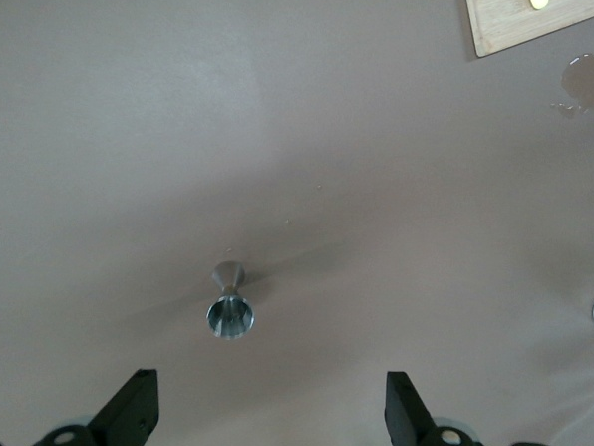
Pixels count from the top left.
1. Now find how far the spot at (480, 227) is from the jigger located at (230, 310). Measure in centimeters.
38.0 centimeters
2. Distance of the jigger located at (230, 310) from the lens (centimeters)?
40.9 centimeters
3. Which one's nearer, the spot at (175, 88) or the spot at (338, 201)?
The spot at (175, 88)
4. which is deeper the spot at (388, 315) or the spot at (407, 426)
The spot at (388, 315)
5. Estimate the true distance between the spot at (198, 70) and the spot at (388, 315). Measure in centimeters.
41.4 centimeters
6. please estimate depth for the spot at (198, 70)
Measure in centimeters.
43.5 centimeters
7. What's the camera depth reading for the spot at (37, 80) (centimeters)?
40.7 centimeters
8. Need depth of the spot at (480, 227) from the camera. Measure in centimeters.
55.9 centimeters
